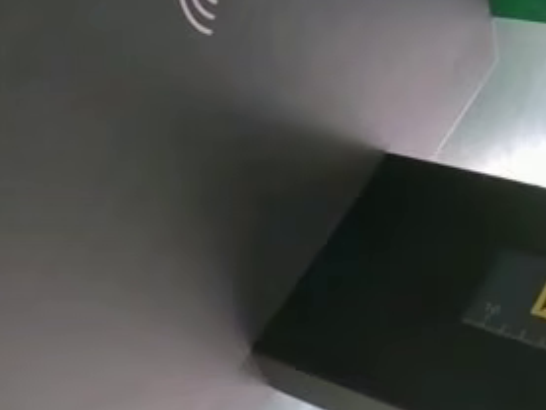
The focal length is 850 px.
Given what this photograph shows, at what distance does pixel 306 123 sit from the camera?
422 millimetres

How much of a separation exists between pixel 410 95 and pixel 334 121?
0.268 ft

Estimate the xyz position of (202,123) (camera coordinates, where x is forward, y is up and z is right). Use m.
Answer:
(0.360, 0.033, -0.029)

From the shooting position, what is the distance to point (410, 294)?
0.416 meters

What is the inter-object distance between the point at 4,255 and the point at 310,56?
18.6 cm

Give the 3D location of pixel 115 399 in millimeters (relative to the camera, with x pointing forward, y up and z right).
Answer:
(350, -81, -65)

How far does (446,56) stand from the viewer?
1.749ft

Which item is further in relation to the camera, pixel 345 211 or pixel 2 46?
pixel 345 211

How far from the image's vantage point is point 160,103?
0.338 m

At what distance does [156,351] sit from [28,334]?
0.072 metres

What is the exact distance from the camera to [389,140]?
0.493 meters

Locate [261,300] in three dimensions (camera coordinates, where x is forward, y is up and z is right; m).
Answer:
(0.421, -0.048, -0.005)

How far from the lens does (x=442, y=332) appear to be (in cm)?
39.6

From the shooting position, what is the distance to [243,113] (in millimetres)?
382

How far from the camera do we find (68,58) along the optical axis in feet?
0.979

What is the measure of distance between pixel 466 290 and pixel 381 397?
0.068m

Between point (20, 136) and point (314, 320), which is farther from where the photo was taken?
point (314, 320)

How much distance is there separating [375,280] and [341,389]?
0.062 m

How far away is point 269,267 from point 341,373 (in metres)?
0.064

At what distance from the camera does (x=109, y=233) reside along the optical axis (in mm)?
331
